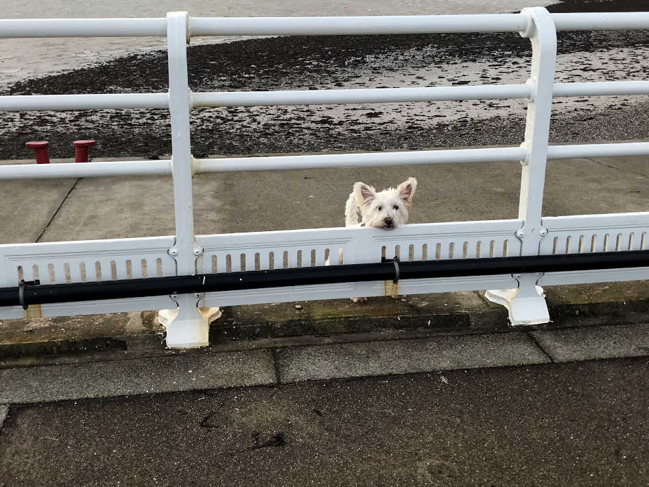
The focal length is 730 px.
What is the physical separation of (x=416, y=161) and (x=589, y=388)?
1322 mm

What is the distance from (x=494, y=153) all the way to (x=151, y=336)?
1.97m

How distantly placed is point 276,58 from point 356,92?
75.9 feet

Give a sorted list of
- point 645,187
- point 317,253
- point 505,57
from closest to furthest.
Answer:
1. point 317,253
2. point 645,187
3. point 505,57

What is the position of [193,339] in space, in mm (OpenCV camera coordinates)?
(-651, 477, 3678)

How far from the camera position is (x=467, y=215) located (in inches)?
222

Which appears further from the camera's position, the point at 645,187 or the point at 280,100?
the point at 645,187

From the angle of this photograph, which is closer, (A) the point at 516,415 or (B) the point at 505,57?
(A) the point at 516,415

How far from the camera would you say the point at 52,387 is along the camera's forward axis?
11.1 feet

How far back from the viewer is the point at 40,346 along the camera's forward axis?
11.9 ft

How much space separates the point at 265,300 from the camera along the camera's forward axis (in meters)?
3.78

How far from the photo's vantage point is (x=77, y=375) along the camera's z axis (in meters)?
3.47

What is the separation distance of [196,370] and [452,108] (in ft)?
44.0

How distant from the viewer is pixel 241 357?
3616mm

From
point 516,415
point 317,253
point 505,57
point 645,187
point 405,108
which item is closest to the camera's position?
point 516,415

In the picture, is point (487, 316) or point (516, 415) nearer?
point (516, 415)

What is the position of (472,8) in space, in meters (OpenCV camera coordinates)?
(11.53, -18.32, 55.56)

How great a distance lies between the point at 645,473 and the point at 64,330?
273cm

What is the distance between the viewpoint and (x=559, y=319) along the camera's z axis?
3948mm

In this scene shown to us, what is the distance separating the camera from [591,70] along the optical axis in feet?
70.0

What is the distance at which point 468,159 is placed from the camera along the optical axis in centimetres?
362

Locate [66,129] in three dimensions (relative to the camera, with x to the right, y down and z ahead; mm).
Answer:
(-5095, -2251, 14337)

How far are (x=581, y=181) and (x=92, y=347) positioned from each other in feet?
15.2
